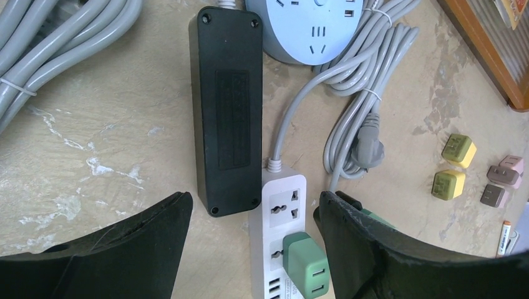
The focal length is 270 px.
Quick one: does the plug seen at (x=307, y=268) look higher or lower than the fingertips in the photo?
Lower.

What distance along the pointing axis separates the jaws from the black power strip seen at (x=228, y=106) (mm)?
80 mm.

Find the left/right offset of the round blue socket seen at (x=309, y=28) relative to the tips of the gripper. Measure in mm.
Right: 41 mm.

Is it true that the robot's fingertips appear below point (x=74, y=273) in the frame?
No.

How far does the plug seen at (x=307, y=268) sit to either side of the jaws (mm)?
Right: 40 mm.

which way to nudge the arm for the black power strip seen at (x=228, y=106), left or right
Left.

